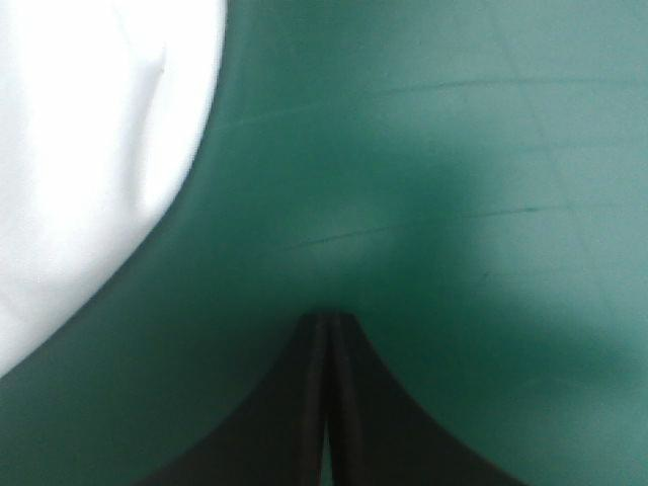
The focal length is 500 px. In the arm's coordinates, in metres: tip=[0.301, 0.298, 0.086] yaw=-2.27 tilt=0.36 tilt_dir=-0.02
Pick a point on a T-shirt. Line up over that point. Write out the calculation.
T-shirt: at (90, 153)
Where the gripper would land: (328, 350)
Error right in the image ~ -0.055 m
Error up in the image ~ 0.047 m
Image right, in the arm's axes = (cos(yaw), sin(yaw)) = (cos(-2.27), sin(-2.27)) = (-0.644, -0.765)
Image up, in the arm's axes = (-sin(yaw), cos(yaw)) = (0.765, -0.644)
Move = error right * image right + error up * image up = -0.055 * (-0.644, -0.765) + 0.047 * (0.765, -0.644) = (0.071, 0.012) m
Goal = tip + move = (0.301, 0.298) + (0.071, 0.012) = (0.372, 0.310) m
Length of the move = sqrt(0.071**2 + 0.012**2) = 0.072 m
Lined up already (within 0.02 m)? 0.072 >= 0.02, so no
